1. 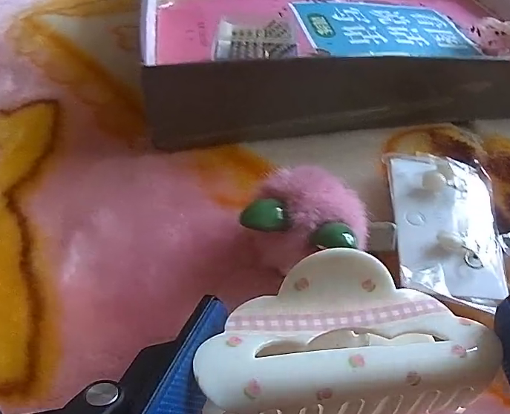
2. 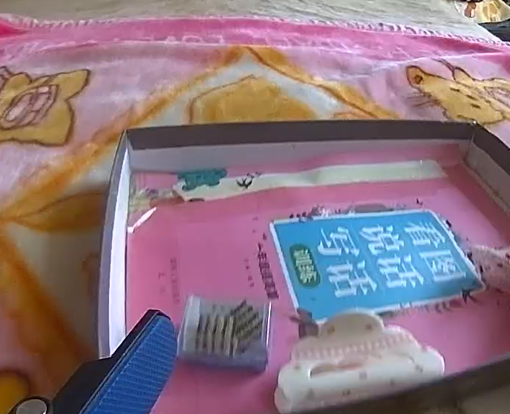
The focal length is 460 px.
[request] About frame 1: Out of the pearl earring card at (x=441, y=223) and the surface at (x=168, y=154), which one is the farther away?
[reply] surface at (x=168, y=154)
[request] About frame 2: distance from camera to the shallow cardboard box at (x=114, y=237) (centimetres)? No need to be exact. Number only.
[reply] 25
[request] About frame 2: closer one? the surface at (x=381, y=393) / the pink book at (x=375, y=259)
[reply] surface at (x=381, y=393)
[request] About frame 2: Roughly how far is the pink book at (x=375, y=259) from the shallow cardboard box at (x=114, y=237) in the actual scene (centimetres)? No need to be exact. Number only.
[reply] 16
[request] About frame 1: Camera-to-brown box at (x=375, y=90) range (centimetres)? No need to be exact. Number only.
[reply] 19
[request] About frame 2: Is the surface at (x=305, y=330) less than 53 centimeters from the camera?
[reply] yes
